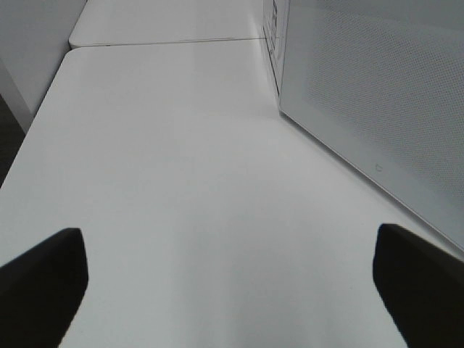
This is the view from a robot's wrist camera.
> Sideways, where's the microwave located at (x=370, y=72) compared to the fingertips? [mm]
144 mm right
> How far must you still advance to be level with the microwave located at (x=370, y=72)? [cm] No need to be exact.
about 27 cm
